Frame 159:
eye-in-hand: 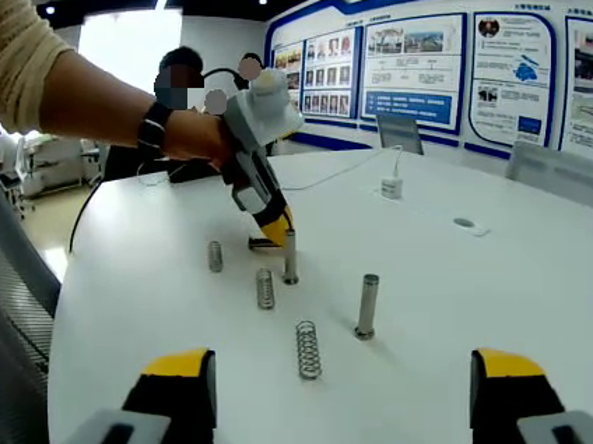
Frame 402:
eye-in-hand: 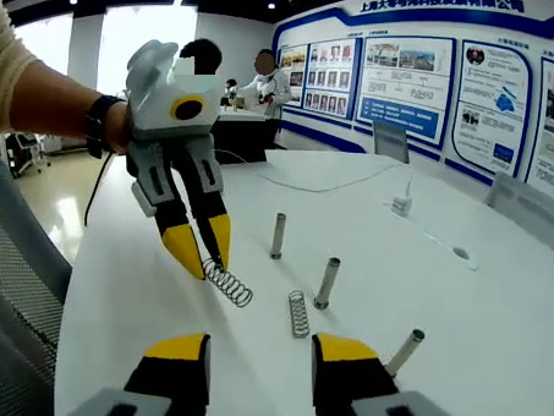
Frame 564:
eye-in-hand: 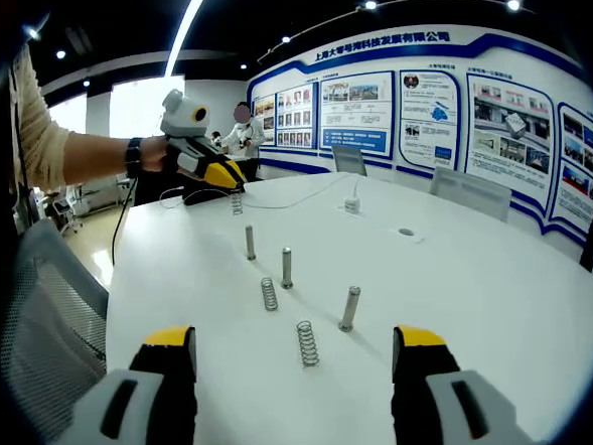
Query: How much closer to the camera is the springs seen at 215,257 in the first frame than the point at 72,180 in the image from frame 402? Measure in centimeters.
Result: 197.8
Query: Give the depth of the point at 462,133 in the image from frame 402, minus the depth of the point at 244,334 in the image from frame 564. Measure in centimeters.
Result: 147.4
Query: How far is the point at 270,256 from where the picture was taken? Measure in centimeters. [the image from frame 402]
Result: 32.5
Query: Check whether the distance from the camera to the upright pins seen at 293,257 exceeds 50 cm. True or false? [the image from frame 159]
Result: False
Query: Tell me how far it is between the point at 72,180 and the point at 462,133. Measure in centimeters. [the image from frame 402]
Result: 398.5
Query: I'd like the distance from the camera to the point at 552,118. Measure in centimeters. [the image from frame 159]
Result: 129.5
